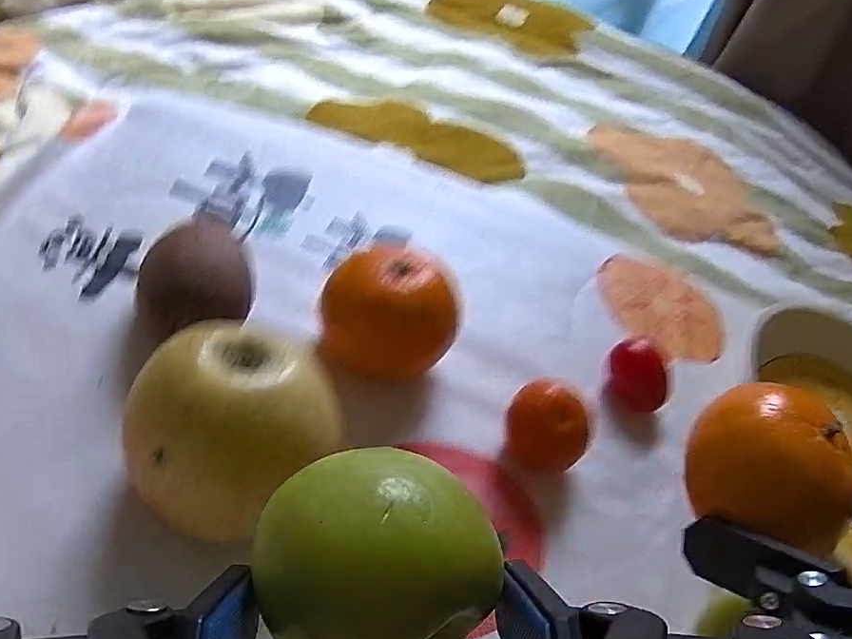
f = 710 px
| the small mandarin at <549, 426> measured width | 35 mm |
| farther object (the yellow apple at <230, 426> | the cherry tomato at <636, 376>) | the cherry tomato |
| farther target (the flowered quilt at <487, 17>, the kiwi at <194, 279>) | the flowered quilt |
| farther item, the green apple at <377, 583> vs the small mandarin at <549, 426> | the small mandarin |
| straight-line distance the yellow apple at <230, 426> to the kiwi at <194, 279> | 93 mm |
